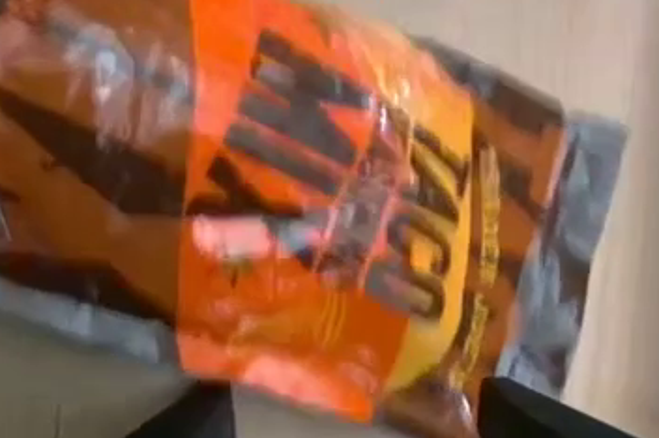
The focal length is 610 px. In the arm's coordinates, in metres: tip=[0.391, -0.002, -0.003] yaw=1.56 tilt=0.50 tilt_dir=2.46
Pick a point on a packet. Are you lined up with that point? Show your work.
Packet: at (234, 182)
Spot straight below the gripper: (348, 413)
Gap right in the picture ≈ -0.025 m
Gap up in the picture ≈ 0.036 m
Picture right, in the arm's axes = (cos(yaw), sin(yaw)) = (cos(1.56), sin(1.56)) = (0.011, 1.000)
Picture up, in the arm's axes = (-sin(yaw), cos(yaw)) = (-1.000, 0.011)
Move = gap right · picture right + gap up · picture up = -0.025 · (0.011, 1.000) + 0.036 · (-1.000, 0.011) = (-0.036, -0.025) m
Target = tip + move = (0.391, -0.002) + (-0.036, -0.025) = (0.355, -0.027) m
Distance to move = √((-0.036)² + (-0.025)²) = 0.044 m
Lined up (within 0.02 m)? 0.044 ≥ 0.02, so no
